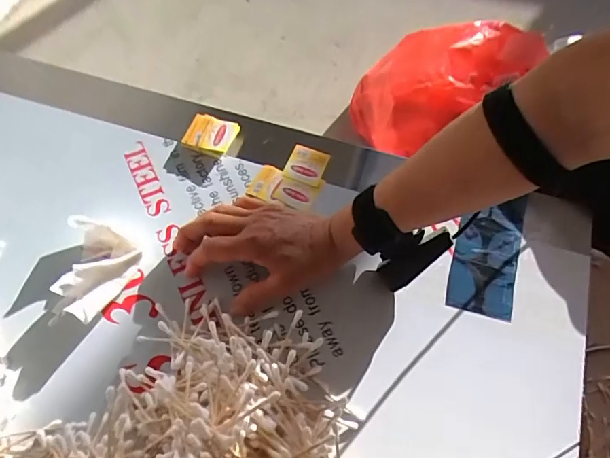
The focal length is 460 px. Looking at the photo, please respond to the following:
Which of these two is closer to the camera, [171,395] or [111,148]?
[171,395]

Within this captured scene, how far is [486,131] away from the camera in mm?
315

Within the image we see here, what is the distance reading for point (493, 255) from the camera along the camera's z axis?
0.440m

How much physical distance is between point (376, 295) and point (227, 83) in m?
0.893

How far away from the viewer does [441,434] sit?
37.6 centimetres

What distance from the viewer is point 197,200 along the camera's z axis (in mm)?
470

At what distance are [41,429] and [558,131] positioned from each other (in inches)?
17.19

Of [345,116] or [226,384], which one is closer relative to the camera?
[226,384]

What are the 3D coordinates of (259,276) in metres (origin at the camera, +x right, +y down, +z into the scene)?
(-0.043, 0.045, 0.435)

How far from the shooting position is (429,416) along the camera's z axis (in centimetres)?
38.1

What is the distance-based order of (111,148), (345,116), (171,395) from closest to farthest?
(171,395), (111,148), (345,116)

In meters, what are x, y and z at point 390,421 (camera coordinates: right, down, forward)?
(0.070, 0.158, 0.379)

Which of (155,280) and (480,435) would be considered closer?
(480,435)

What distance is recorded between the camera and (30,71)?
0.572m

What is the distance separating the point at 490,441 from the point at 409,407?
6.8 cm

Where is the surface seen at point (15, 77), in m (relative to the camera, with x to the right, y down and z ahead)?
(-0.366, -0.191, 0.582)

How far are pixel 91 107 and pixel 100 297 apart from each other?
300 mm

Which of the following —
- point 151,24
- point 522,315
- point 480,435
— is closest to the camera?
point 480,435

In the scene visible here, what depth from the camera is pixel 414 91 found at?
0.877 meters

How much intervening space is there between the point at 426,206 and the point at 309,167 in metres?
0.165

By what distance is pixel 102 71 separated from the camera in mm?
1235

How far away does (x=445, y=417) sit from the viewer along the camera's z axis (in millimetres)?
381

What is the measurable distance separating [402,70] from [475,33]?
7.21 inches
